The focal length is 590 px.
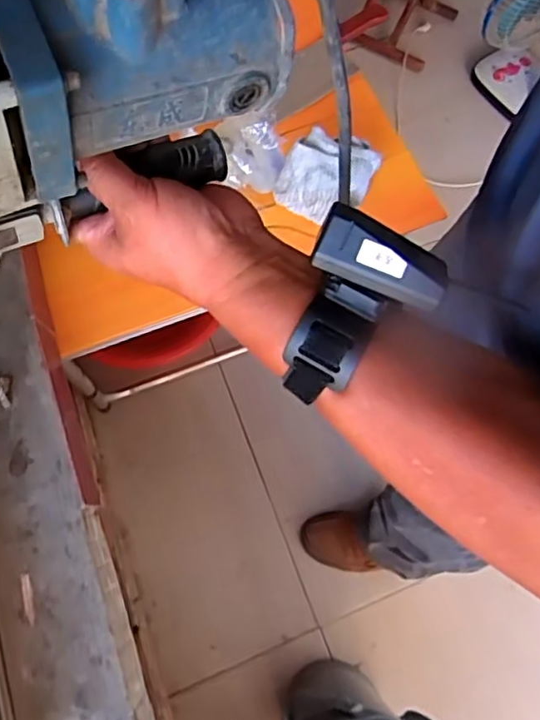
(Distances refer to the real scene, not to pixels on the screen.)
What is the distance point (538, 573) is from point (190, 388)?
3.490 ft

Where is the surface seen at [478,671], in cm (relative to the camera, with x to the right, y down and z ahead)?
(37.3, 54.5, 125.9)

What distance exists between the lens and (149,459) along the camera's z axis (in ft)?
4.133

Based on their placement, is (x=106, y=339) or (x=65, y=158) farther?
(x=106, y=339)

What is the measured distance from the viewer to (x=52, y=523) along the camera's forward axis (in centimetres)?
59.8

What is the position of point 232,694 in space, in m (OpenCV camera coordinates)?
(-0.073, 0.559, 1.169)

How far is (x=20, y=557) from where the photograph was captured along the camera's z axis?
592mm

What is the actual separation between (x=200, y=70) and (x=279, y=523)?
3.575ft

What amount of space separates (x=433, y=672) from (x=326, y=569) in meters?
0.250

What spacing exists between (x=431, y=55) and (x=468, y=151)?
0.298 meters

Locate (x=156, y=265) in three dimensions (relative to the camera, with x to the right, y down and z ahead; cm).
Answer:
(-6.4, -5.4, 32.4)

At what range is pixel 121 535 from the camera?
3.941 feet

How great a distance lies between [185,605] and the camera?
1192 mm

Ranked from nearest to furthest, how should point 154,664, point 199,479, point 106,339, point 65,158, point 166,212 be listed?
point 65,158 → point 166,212 → point 106,339 → point 154,664 → point 199,479

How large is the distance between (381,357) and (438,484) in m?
0.063

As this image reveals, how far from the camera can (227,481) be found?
1.294 meters

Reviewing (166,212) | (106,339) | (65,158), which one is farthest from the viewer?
(106,339)

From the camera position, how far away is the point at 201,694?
116.1 centimetres

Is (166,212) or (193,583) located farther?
(193,583)

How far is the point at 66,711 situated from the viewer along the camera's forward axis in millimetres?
569

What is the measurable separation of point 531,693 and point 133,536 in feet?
2.545

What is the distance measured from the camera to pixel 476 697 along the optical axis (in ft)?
4.108

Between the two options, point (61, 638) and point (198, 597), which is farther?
point (198, 597)
